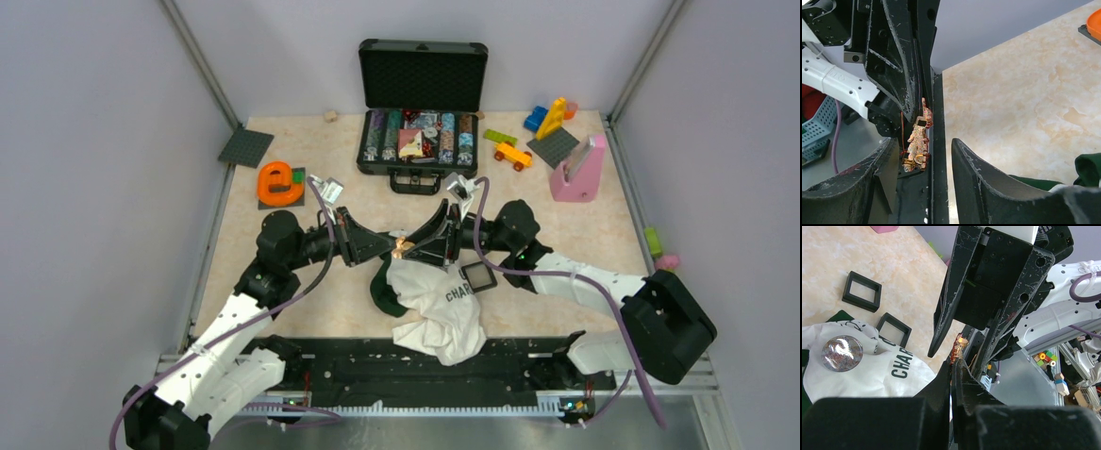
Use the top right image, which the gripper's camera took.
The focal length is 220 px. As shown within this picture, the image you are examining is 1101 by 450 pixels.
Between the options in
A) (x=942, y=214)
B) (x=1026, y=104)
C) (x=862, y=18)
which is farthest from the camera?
(x=1026, y=104)

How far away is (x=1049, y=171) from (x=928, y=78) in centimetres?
28.3

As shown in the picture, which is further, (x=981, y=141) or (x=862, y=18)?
(x=981, y=141)

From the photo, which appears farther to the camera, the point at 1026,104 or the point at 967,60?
the point at 967,60

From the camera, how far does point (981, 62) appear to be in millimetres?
632

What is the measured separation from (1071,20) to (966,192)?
62.1 cm

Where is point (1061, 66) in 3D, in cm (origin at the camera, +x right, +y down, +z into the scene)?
(22.9, -9.6, 49.0)

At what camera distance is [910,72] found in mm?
147

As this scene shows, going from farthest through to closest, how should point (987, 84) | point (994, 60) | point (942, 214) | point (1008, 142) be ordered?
1. point (994, 60)
2. point (987, 84)
3. point (1008, 142)
4. point (942, 214)

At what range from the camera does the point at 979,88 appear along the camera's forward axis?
562mm

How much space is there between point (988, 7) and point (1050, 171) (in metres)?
0.480

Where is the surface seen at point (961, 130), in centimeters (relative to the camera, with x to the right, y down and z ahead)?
(2.0, 4.0, 49.5)

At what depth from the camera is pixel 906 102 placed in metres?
0.152

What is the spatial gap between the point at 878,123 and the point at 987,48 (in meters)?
0.447

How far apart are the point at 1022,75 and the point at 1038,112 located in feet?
0.396

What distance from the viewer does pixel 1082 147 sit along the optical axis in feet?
1.176

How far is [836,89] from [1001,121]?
33.4cm

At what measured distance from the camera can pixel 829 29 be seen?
0.879ft

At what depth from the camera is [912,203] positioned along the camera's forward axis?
0.419 m

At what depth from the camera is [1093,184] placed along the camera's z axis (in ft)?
0.962

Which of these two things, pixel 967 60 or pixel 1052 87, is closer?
pixel 1052 87

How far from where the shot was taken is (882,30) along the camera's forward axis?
0.173 meters

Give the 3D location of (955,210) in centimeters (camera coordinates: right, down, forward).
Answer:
(0.7, 16.6, 37.7)
